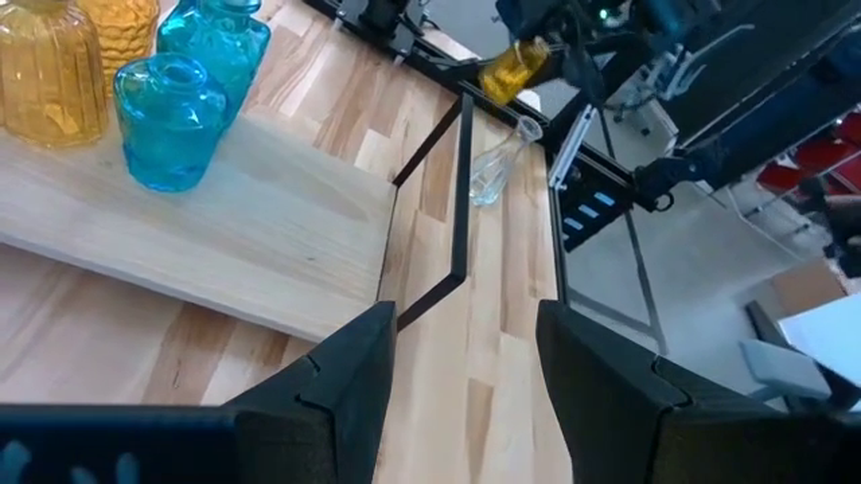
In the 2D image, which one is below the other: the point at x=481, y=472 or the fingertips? the point at x=481, y=472
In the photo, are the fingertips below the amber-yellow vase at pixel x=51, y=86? yes
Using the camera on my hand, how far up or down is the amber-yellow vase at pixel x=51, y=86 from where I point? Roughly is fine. 57 mm up
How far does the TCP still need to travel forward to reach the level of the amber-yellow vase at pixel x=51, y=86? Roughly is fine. 199 mm
